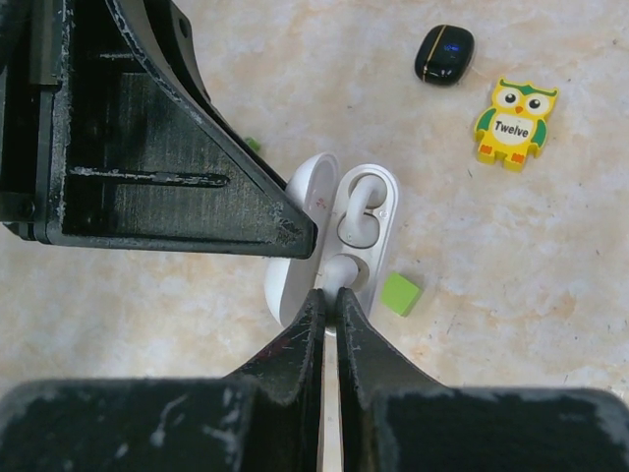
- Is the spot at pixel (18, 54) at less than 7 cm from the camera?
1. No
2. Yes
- 1.
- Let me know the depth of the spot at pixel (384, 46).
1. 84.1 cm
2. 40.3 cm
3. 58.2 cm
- 2.
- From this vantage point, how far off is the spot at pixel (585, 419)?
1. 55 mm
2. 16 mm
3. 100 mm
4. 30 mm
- 4.
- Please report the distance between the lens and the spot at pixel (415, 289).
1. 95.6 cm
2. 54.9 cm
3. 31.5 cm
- 3.
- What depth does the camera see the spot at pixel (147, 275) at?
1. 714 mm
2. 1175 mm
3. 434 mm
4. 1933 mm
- 3.
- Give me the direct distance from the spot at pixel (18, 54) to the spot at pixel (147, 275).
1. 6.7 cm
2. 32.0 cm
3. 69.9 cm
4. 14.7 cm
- 2.
